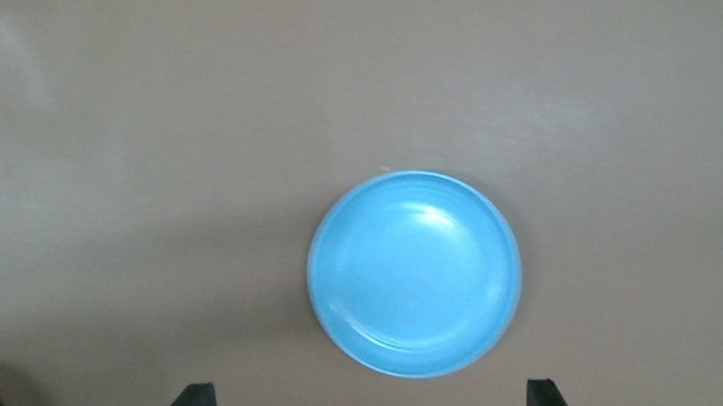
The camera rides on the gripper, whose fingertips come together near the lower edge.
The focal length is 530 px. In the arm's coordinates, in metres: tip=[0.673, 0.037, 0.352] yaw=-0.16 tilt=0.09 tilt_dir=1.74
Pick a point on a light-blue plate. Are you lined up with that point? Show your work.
Light-blue plate: pixel (413, 268)
Spot straight below the gripper: (403, 248)
Offset right in the image: about 0.010 m
Offset up in the image: about -0.019 m
Image right, in the arm's axes = (cos(yaw), sin(yaw)) = (cos(-0.16), sin(-0.16)) = (0.987, -0.159)
Image up, in the arm's axes = (-sin(yaw), cos(yaw)) = (0.159, 0.987)
Move = offset right * image right + offset up * image up = 0.010 * (0.987, -0.159) + (-0.019) * (0.159, 0.987) = (0.007, -0.020) m
Target = tip + move = (0.673, 0.037) + (0.007, -0.020) = (0.680, 0.017) m
Length of the move = sqrt(0.007^2 + (-0.020)^2) = 0.021 m
Lined up (within 0.02 m)? 0.021 >= 0.02, so no
